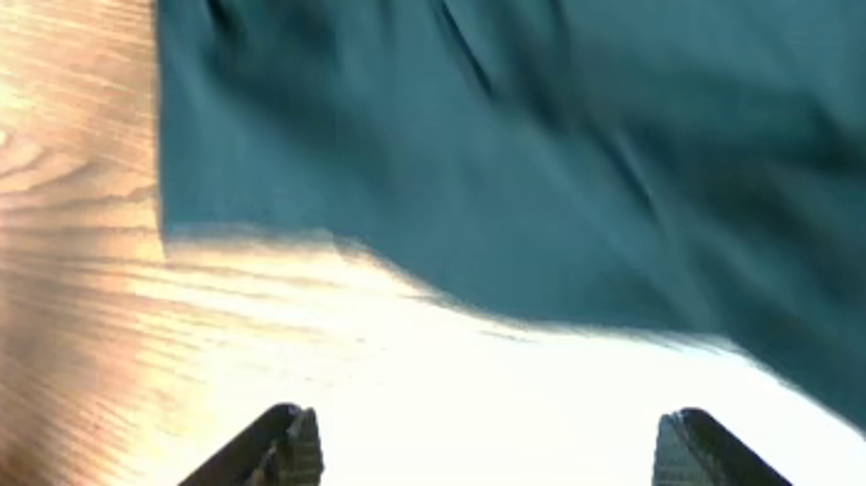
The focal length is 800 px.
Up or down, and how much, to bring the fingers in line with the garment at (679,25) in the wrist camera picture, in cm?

Roughly 0.4 cm up.

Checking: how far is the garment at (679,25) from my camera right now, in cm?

Close to 25.2 cm.

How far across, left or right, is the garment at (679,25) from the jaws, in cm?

For the garment at (679,25): 6.0 cm to the right.

